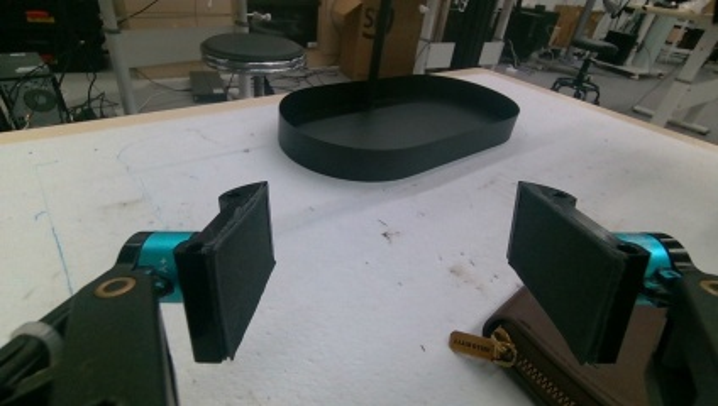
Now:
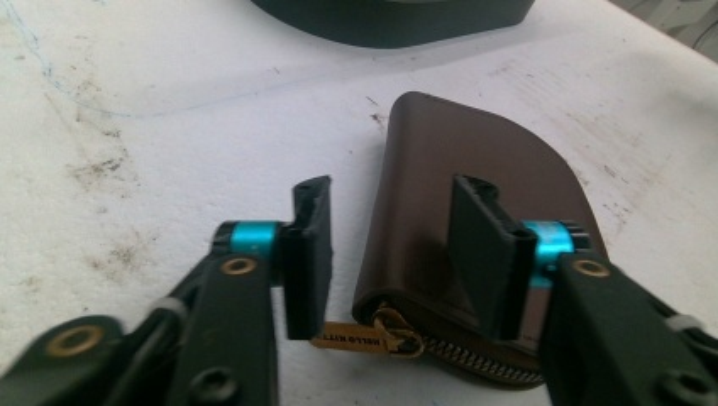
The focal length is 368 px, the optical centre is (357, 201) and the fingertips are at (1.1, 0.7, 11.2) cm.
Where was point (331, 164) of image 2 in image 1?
[353, 274]
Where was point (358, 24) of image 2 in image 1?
[368, 167]
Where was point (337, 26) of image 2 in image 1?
[354, 170]
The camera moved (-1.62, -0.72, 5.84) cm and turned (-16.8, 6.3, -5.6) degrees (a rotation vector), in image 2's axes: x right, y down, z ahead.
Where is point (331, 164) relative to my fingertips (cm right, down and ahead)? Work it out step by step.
Match in image 1: (353, 274)
Lens distortion: small
With the camera's turn undone = (353, 274) rotated by (16.8, -6.3, 5.6) degrees = (311, 163)
Parallax in x = 311 - 331 = -20 px
Pixels from centre = 311 - 357 = -46 px
Depth = (focal length · move right - pixels from centre · move ahead) / parallax = (368 · (-1.62) - (-46) · 5.84) / (-20) = (-596.16 - (-268.64)) / (-20) = -327.52 / (-20) = 16.4 cm
Right of the camera = (x - centre x) · depth / focal length = (331 - 357) · 16.4 / 368 = -1.2 cm
Down from the camera = (y - centre y) · depth / focal length = (164 - 201) · 16.4 / 368 = -1.6 cm
From the fingertips = (right, down, depth) - fingertips = (-1.2, -1.6, 16.4) - (1.1, 0.7, 11.2) = (-2.3, -2.3, 5.2) cm
Between the fingers? no
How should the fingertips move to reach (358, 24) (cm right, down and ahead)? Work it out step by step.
Match in image 1: (368, 167)
Lens distortion: small
With the camera's turn undone = (368, 167) rotated by (16.8, -6.3, 5.6) degrees = (336, 51)
Parallax in y = 51 - 24 = 27 px
Pixels from centre = 51 - 201 = -150 px
Depth = (focal length · move down - pixels from centre · move ahead) / parallax = (368 · (-0.72) - (-150) · 5.84) / 27 = (-264.96 - (-876)) / 27 = 611.04 / 27 = 22.6 cm
Right of the camera = (x - centre x) · depth / focal length = (358 - 357) · 22.6 / 368 = 0.1 cm
Down from the camera = (y - centre y) · depth / focal length = (24 - 201) · 22.6 / 368 = -10.9 cm
From the fingertips = (right, down, depth) - fingertips = (0.1, -10.9, 22.6) - (1.1, 0.7, 11.2) = (-1.0, -11.6, 11.4) cm
Between the fingers? no
